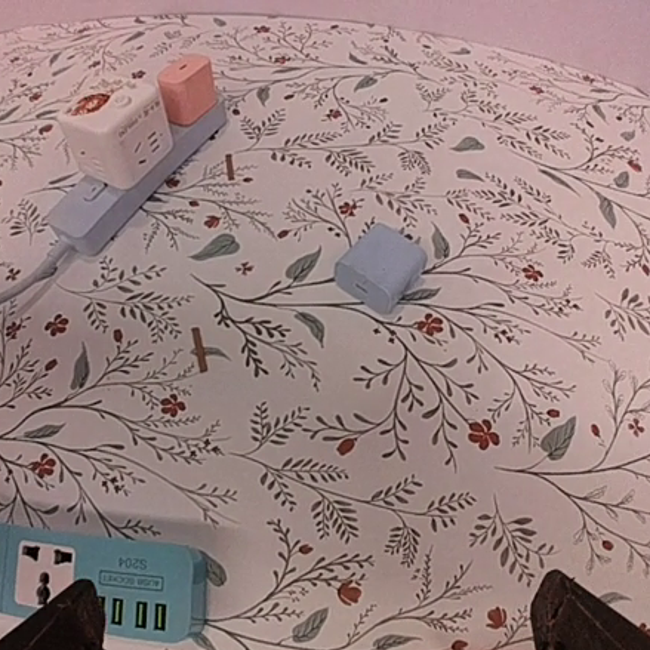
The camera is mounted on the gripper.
**Question:** Which side should I shove the pink cube socket from, left or right, so it slides out of the frame across the more distant side edge?
**Answer:** Left.

**Question:** Which sideways error, left or right from the camera's view, does the gripper have when the pink cube socket is the reference?
**Answer:** Right.

**Question:** Trimming the picture strip by strip from its bottom, does the pink cube socket survive longer than the teal power strip?
**Answer:** Yes.

**Question:** Sweeping sideways from the photo's centre, which direction gets you to the edge without ever passing the teal power strip, right or left?
**Answer:** Right.

**Question:** Because of the teal power strip, which side of the frame is the risky lane, right or left?
**Answer:** Left.

